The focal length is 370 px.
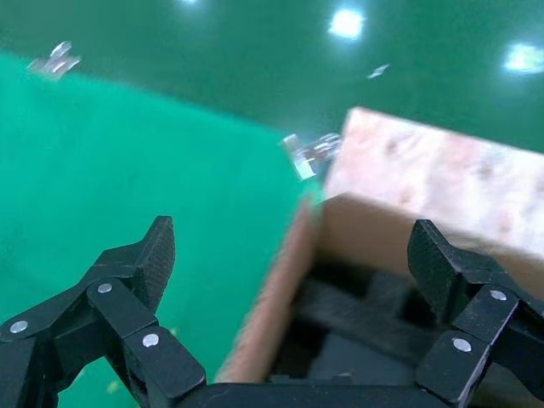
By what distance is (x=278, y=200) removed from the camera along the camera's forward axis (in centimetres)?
51.7

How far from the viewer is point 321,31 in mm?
581

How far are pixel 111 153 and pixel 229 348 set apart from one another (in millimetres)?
341

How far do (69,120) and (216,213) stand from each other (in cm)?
29.9

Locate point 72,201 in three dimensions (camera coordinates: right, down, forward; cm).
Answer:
(-30.1, -0.4, 55.7)

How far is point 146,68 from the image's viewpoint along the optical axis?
0.601m

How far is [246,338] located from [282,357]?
180 mm

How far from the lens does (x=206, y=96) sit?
1.889 ft

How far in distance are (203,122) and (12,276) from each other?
36.0 cm

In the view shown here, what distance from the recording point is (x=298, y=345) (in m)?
0.468

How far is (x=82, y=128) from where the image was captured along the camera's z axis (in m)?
0.588

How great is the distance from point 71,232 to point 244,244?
0.856ft

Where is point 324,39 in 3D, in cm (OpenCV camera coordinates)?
(8.1, -25.6, 57.7)

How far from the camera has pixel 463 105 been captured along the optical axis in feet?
1.703

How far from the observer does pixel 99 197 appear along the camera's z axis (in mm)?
553

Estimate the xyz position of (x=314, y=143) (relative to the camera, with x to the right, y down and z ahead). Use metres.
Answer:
(0.060, -0.087, 0.534)

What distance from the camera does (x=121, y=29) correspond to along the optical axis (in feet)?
2.061

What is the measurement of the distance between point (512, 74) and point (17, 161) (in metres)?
0.759
